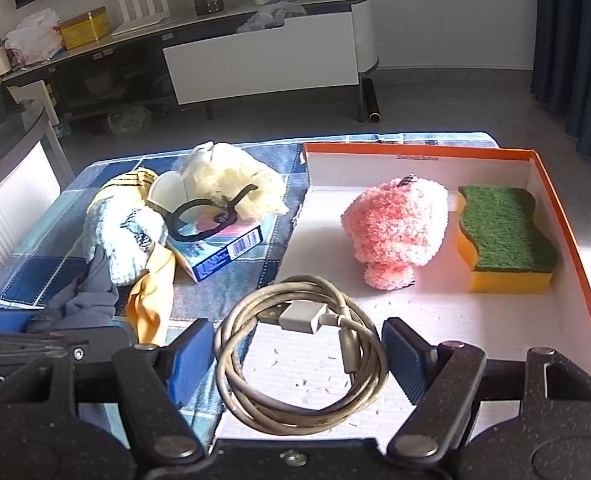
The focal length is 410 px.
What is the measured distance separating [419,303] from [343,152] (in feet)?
0.570

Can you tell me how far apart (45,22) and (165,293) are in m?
1.707

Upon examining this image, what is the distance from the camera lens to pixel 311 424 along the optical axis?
0.121 meters

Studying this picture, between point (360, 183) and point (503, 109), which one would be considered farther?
point (503, 109)

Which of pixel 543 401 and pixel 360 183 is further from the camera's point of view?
pixel 360 183

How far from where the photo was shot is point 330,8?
1.128 metres

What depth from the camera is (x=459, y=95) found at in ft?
4.804

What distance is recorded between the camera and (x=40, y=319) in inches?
6.92

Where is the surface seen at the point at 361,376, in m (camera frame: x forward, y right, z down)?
(0.128, 0.021, 0.044)

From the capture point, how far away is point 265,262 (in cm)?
35.1

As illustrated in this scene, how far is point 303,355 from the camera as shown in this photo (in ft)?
0.889

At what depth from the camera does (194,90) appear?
1261 millimetres

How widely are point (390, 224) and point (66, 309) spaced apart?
206mm

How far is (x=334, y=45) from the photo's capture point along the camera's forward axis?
111.7 cm

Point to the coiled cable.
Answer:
[302,359]

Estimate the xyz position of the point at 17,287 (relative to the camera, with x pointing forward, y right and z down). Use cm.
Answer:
(37.3, -30.1, 5.4)

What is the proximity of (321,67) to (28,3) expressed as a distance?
1.492m

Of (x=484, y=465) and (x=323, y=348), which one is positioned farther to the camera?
(x=323, y=348)
